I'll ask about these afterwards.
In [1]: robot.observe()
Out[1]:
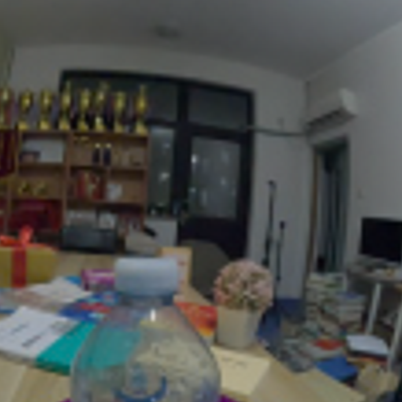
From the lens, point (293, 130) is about 4.09 metres away.
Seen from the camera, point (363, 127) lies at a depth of 2.98 metres.
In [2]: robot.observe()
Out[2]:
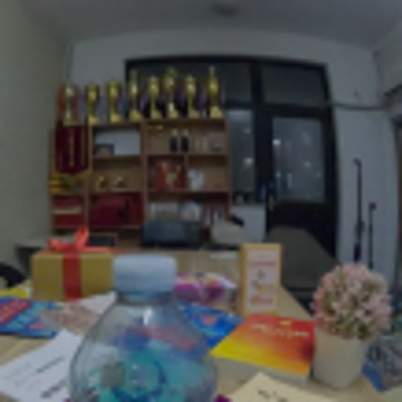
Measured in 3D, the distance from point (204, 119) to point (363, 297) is 3.00 metres.
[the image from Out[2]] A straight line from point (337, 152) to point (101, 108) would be 2.68 metres long.
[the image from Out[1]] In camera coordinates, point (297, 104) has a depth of 4.19 metres.
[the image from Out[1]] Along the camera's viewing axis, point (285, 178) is 4.12 metres out.
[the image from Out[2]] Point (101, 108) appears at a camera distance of 3.39 metres.
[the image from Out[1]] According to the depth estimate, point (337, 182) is 3.78 metres from the camera.
